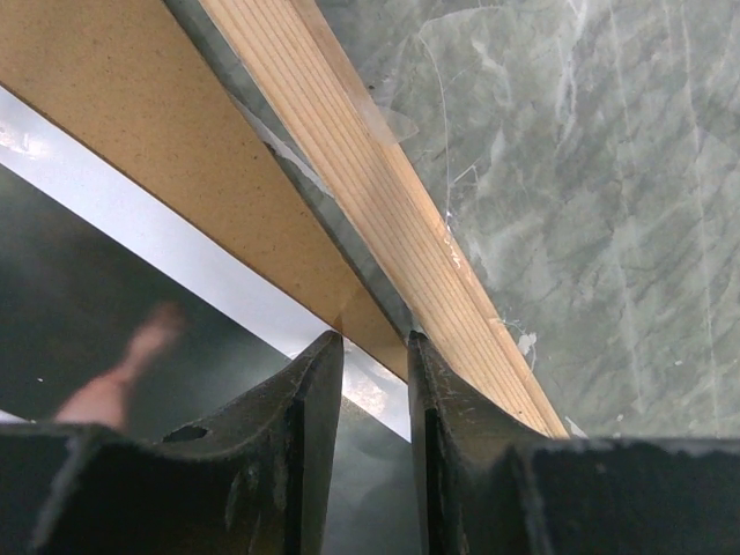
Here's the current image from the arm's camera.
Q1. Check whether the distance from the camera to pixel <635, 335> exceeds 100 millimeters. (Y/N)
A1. Y

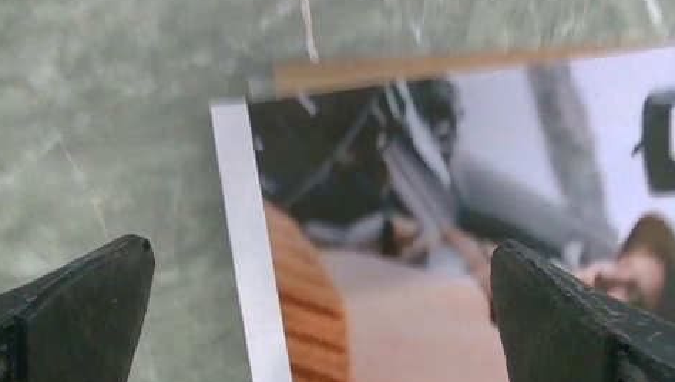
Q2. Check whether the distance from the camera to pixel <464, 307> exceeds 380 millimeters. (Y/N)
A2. N

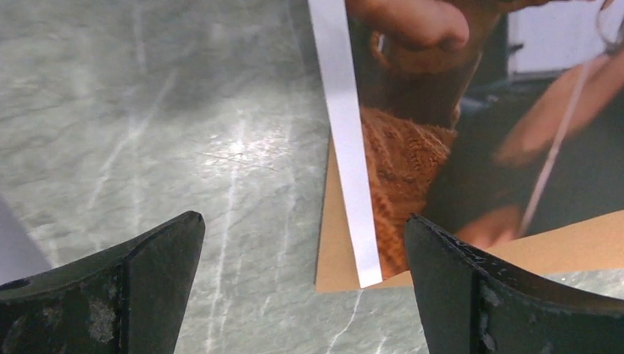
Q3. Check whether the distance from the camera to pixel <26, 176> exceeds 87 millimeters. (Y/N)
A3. Y

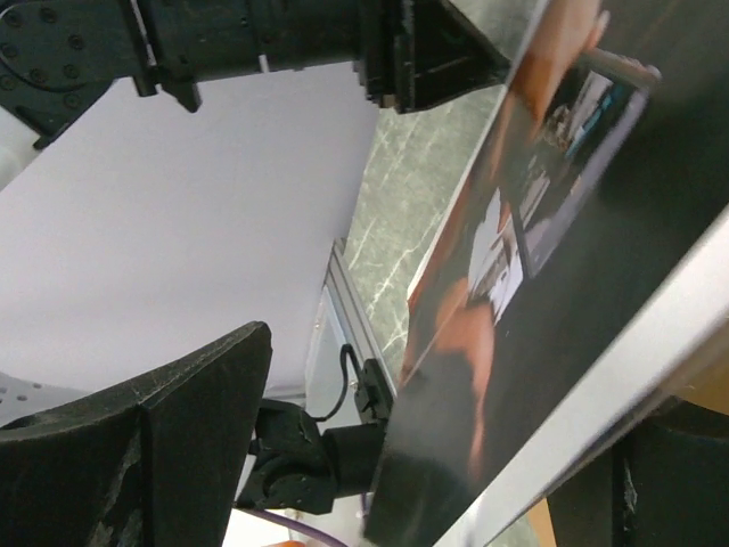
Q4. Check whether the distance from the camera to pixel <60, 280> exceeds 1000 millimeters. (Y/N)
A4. N

